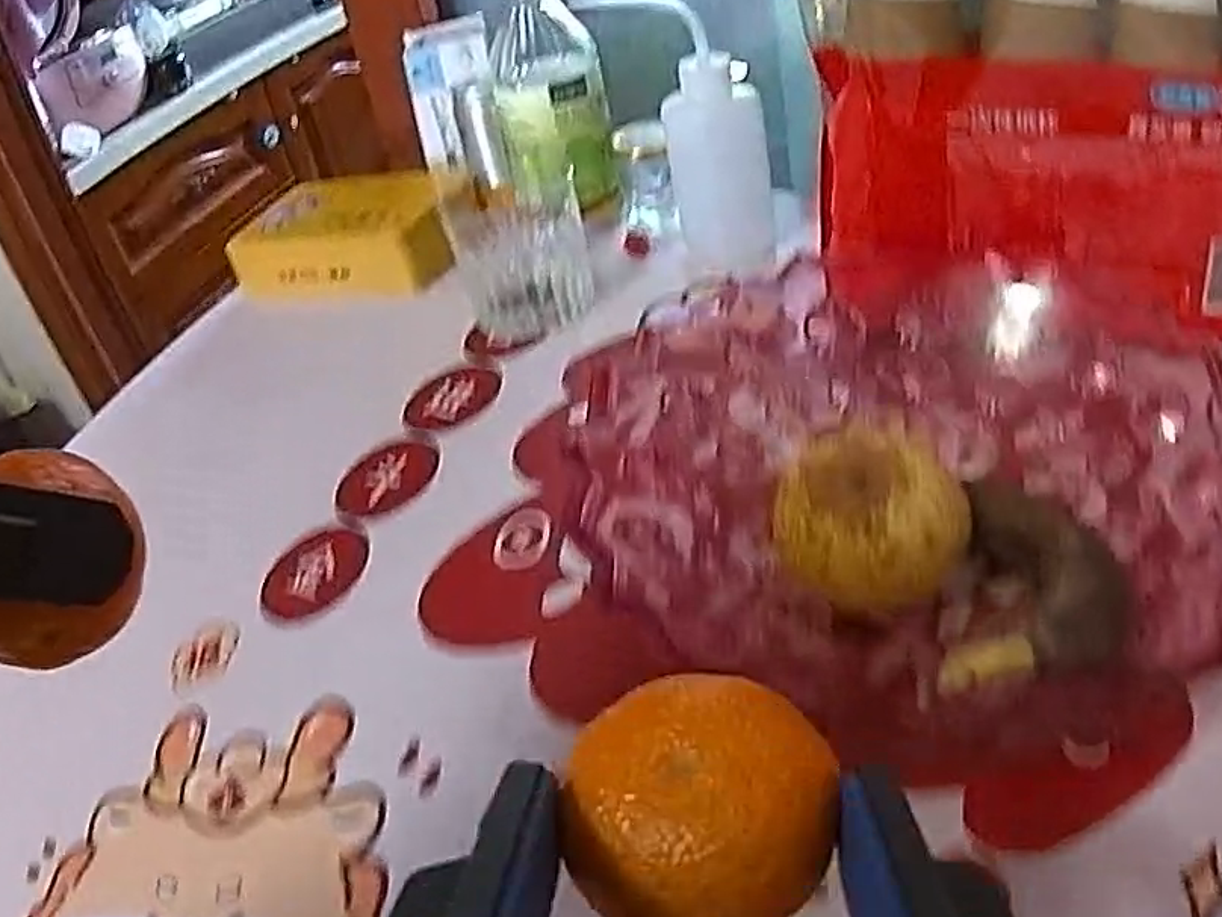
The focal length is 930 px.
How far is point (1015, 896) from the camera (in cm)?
27.0
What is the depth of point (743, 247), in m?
0.556
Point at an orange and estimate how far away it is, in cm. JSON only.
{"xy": [697, 792], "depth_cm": 11.1}
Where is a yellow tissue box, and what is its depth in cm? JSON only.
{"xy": [362, 232], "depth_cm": 58.0}
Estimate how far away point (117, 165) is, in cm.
113.5
